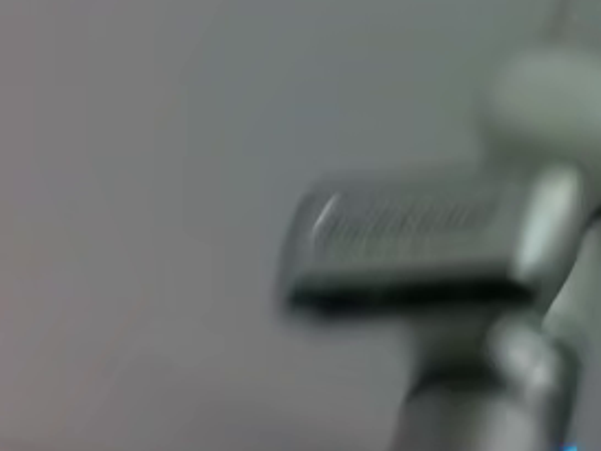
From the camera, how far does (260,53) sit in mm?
812

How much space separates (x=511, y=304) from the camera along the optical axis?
18.79 inches

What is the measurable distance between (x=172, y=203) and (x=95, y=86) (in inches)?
3.34

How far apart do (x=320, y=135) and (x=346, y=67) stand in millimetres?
45

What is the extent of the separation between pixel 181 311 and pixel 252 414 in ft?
0.262

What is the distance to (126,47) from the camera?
81.5 cm

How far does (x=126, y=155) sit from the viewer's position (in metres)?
0.831

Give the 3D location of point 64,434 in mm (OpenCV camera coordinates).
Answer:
(-146, 130, 875)

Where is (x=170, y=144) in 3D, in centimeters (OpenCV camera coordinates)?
(-7.9, -5.0, 82.8)

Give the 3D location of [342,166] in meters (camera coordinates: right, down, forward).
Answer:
(0.025, -0.037, 0.827)

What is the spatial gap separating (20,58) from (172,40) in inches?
3.58

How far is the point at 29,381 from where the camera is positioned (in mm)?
869

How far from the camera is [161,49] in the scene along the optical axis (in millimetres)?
815

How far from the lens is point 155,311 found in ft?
2.800

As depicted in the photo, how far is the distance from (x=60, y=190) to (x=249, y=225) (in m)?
0.117

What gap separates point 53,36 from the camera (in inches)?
32.14

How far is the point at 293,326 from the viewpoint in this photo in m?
0.850

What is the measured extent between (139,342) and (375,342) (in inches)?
5.78
